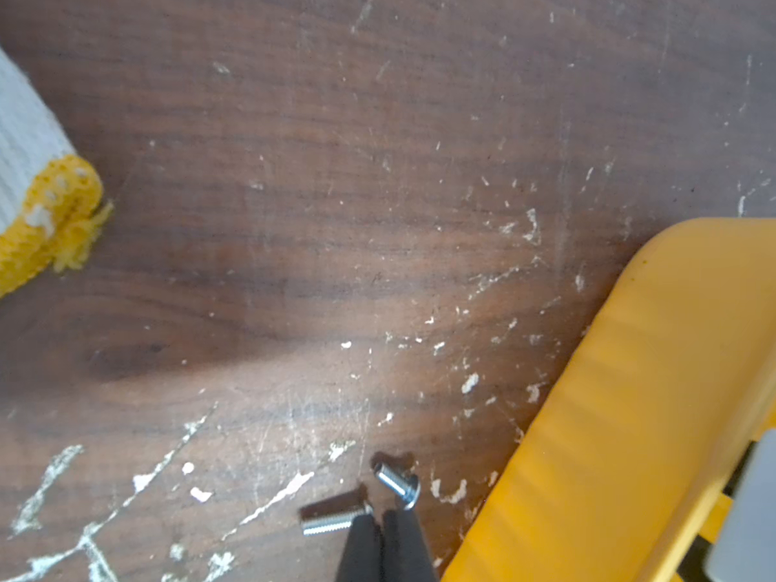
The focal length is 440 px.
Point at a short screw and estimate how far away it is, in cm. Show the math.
Position in the image: (404, 483)
Opposite edges: (385, 462), (416, 500)
Size in pixels = √((416 − 385)² + (500 − 462)²) = 49 px
True size ≈ 1.6 cm
Distance = focal length × true size / size in pixels = 440 × 1.6 / 49 = 14.4 cm
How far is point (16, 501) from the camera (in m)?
0.108
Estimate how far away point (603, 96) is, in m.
0.150
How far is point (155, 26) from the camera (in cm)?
9.7
